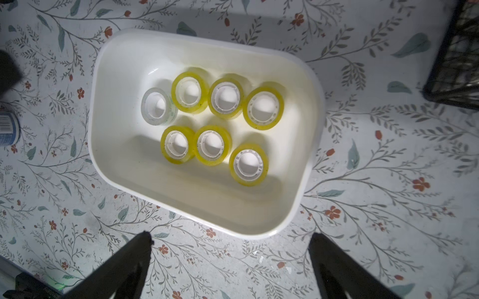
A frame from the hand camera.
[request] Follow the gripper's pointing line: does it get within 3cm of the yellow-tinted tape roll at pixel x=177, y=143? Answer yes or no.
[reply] No.
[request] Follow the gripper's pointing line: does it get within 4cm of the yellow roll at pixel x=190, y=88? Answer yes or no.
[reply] No.
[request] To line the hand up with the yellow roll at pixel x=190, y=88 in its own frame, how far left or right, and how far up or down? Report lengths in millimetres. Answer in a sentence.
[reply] The in-plane displacement from the gripper axis to the yellow roll at pixel x=190, y=88 amounts to 60mm left and 51mm up.
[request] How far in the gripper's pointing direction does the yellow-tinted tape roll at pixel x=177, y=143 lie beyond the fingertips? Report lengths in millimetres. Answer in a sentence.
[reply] Ignoring sideways offset, the yellow-tinted tape roll at pixel x=177, y=143 is ahead of the fingertips along the tool axis by 155mm.
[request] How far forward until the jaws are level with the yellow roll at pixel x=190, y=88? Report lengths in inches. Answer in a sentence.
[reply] The forward offset of the yellow roll at pixel x=190, y=88 from the gripper's fingertips along the gripper's pointing direction is 6.9in.
